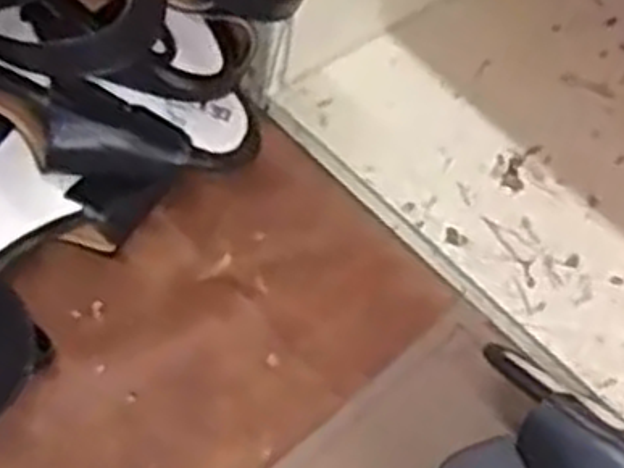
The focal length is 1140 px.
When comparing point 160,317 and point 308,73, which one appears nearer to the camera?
point 160,317

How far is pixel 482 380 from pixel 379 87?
0.554ft

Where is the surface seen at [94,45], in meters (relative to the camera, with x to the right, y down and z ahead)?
(-0.081, -0.070, 0.423)

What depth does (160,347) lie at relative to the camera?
503 mm

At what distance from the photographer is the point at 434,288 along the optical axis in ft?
1.743

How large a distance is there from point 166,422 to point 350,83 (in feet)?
0.678

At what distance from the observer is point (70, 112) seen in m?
0.487

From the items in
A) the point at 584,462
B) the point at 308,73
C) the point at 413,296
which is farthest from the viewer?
the point at 308,73

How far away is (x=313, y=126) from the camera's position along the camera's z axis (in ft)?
1.867

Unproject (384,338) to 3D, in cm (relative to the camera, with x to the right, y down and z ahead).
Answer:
(3.3, 4.7, 51.6)

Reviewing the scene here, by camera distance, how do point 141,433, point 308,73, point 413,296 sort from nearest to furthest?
point 141,433, point 413,296, point 308,73

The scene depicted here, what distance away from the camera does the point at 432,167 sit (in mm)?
563

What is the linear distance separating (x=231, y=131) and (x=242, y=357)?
10.5 cm

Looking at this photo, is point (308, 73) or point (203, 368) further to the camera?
point (308, 73)

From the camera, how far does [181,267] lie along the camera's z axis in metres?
0.524

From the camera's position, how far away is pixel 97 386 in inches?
19.20

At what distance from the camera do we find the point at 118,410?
48.3 centimetres

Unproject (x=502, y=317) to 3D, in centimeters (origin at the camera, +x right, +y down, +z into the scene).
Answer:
(8.6, 3.8, 51.9)

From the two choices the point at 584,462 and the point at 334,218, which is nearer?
the point at 584,462

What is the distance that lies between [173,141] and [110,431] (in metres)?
0.129

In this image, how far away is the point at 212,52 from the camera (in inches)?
20.19

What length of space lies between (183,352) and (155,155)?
0.088m

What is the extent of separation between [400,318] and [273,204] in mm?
85
